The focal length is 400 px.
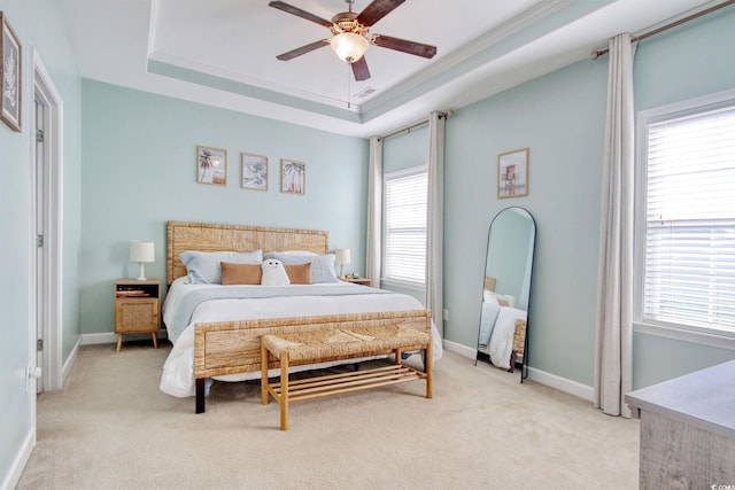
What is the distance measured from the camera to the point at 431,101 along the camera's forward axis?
167 inches

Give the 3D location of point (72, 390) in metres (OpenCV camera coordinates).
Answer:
(-2.11, 1.05, 2.86)

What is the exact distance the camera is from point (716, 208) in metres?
2.48

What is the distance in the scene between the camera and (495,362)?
372 centimetres

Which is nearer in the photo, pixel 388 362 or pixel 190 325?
pixel 190 325

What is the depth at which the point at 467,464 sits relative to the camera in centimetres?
201

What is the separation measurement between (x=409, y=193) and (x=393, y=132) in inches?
35.1

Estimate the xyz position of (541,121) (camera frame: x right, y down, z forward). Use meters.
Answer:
(1.54, -1.10, 3.53)

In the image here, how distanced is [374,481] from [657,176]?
2.66 meters

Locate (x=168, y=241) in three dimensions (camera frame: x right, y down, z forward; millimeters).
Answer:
(-2214, -38, 4426)

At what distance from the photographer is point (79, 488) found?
5.74 ft

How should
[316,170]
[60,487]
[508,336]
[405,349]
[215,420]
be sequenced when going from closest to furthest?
[60,487] < [215,420] < [405,349] < [508,336] < [316,170]

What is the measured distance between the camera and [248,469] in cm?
192

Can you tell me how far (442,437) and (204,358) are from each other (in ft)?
5.11

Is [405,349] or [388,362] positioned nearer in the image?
[405,349]

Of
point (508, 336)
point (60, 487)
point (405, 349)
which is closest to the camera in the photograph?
point (60, 487)

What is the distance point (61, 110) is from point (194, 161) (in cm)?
173

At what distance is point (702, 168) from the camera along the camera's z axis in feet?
8.34

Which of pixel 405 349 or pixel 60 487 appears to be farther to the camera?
pixel 405 349

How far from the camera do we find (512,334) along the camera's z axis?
3.61 metres

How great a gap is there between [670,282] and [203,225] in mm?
4397

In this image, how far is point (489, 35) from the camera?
3.26 metres

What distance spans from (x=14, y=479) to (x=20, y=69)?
1.84 metres
